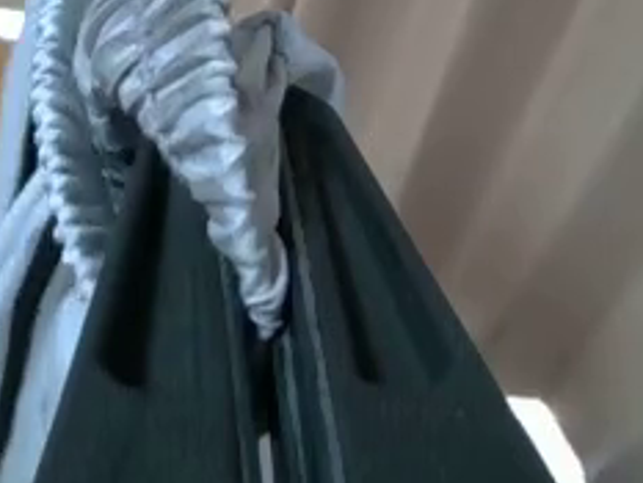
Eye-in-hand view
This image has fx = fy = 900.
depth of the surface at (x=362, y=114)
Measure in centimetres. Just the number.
107.4
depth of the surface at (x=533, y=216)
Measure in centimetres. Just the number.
102.7
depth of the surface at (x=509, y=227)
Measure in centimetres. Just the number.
105.9
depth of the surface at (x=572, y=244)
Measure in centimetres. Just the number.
101.2
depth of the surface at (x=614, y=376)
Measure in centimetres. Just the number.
111.2
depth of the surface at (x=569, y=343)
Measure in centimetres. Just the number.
110.7
